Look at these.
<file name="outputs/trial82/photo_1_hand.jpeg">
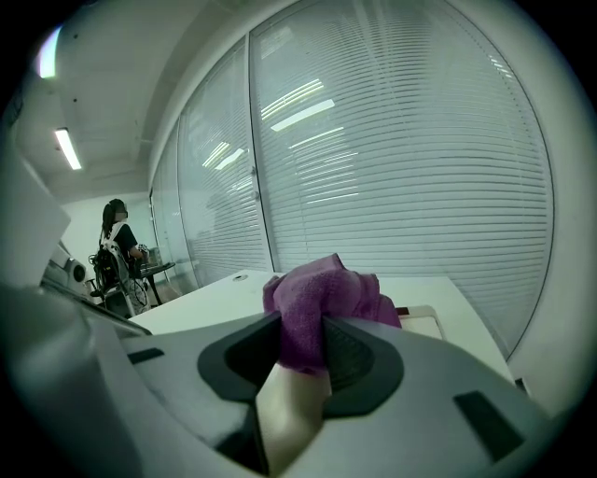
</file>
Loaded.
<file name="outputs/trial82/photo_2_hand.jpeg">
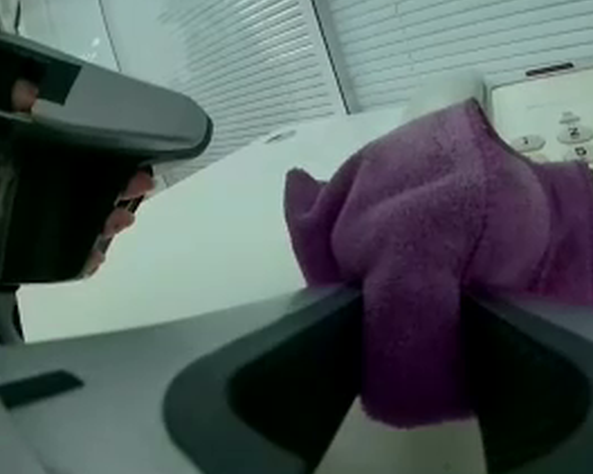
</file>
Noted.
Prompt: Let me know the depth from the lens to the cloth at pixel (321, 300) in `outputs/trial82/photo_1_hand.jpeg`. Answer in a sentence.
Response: The cloth at pixel (321, 300) in `outputs/trial82/photo_1_hand.jpeg` sits about 3.8 inches away.

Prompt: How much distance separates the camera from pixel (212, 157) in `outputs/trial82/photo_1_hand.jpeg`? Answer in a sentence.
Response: I'd say 27.7 inches.

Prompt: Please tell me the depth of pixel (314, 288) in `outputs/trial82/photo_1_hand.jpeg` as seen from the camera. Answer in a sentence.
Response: The camera is 3.9 inches from pixel (314, 288) in `outputs/trial82/photo_1_hand.jpeg`.

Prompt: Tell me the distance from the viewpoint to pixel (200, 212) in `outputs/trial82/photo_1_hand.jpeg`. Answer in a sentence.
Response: It's about 34.6 inches away.

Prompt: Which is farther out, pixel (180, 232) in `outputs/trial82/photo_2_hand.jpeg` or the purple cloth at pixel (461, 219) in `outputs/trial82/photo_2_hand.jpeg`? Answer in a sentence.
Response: Pixel (180, 232) in `outputs/trial82/photo_2_hand.jpeg` is further away.

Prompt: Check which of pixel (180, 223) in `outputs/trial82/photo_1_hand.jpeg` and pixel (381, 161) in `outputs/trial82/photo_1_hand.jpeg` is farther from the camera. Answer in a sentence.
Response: The more distant is pixel (180, 223) in `outputs/trial82/photo_1_hand.jpeg`.

